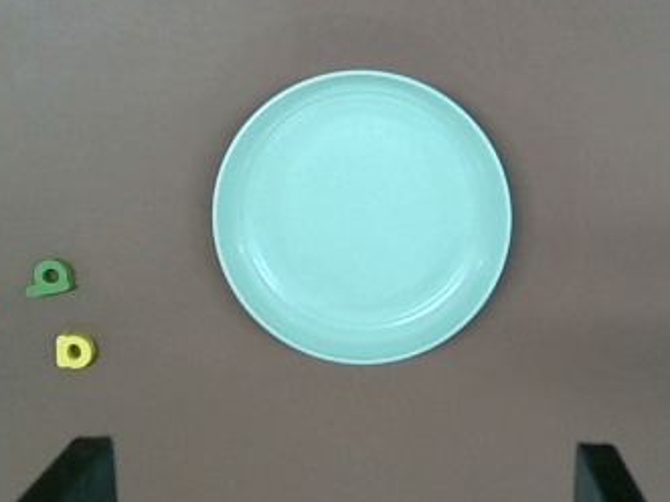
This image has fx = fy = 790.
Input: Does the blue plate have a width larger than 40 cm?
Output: No
